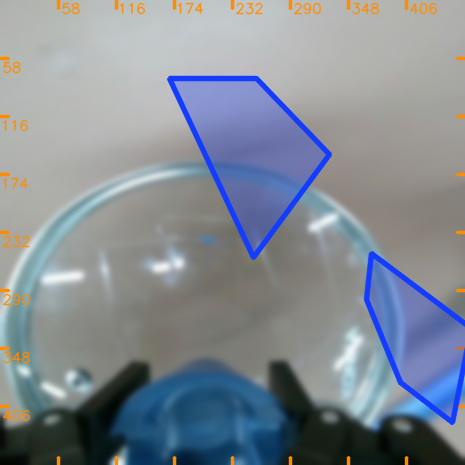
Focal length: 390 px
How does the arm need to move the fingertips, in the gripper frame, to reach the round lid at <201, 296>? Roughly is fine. Left by 13 mm, up by 2 mm, forward by 124 mm
